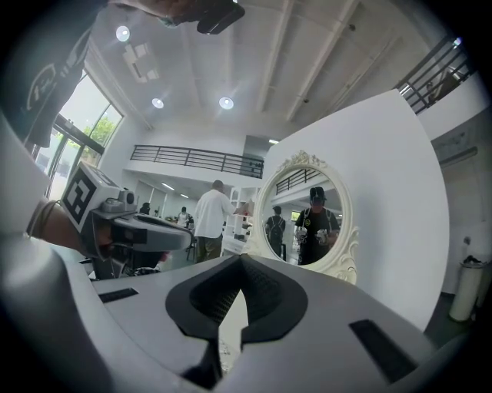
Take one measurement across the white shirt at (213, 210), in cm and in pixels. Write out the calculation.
Actual size: about 68.7 cm
Edge pixels: (198, 236), (223, 194)
Apparent size = sqrt((223 - 198)^2 + (236 - 194)^2) = 49 px
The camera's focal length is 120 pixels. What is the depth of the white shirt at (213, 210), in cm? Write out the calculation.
Depth = focal length * actual size / apparent size = 120 * 68.7 / 49 = 168.2 cm
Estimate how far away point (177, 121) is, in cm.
390.6
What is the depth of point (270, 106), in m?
3.70
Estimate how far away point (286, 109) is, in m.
3.71
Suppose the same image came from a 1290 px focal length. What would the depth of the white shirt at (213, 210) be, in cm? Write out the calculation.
Depth = focal length * actual size / apparent size = 1290 * 68.7 / 49 = 1808.6 cm
